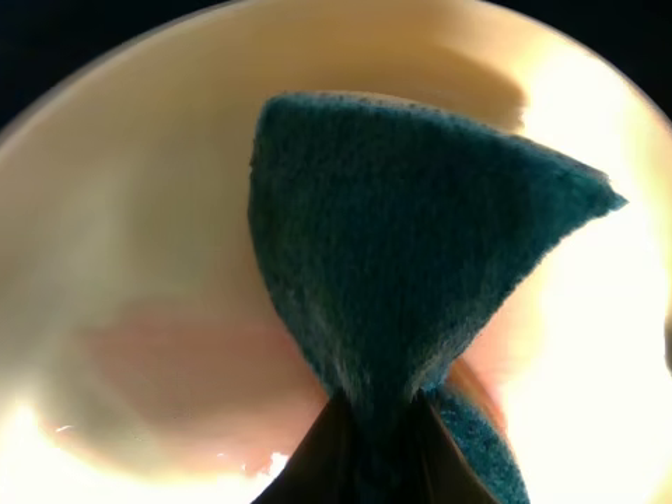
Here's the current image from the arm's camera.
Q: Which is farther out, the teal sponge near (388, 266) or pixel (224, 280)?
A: Pixel (224, 280)
